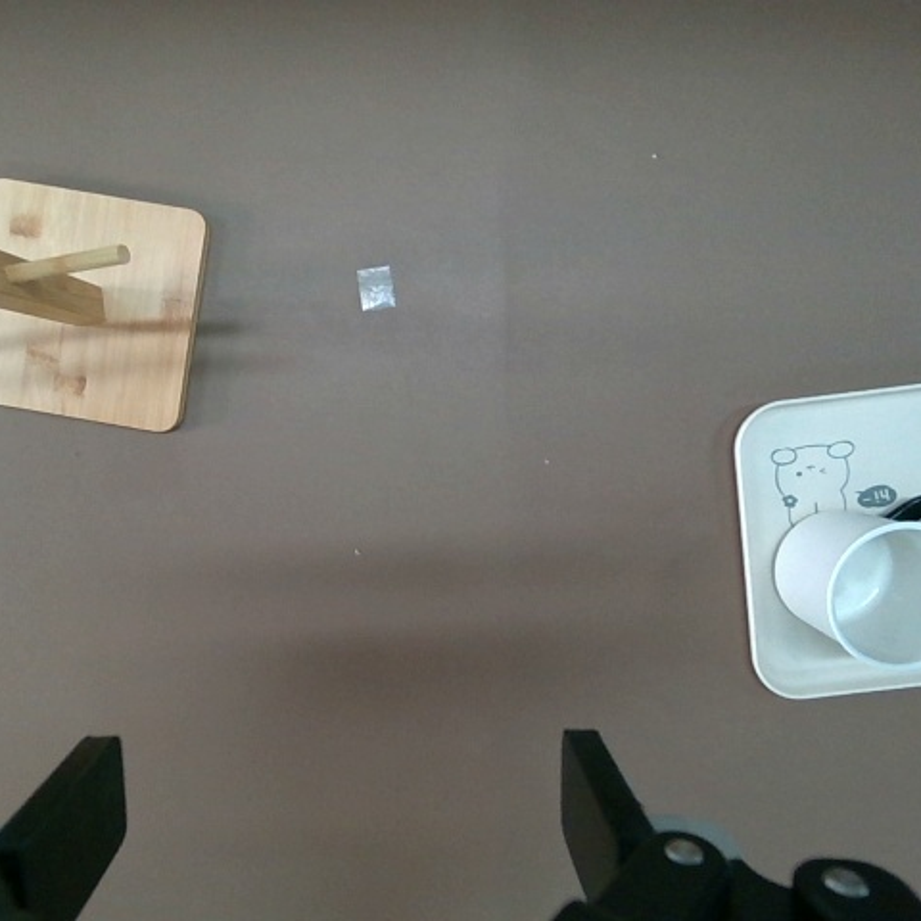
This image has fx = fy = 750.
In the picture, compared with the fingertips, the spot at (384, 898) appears lower.
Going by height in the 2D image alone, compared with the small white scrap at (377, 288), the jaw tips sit lower.
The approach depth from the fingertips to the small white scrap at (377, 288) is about 383 millimetres.
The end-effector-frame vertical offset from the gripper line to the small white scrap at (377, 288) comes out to 158 millimetres up.
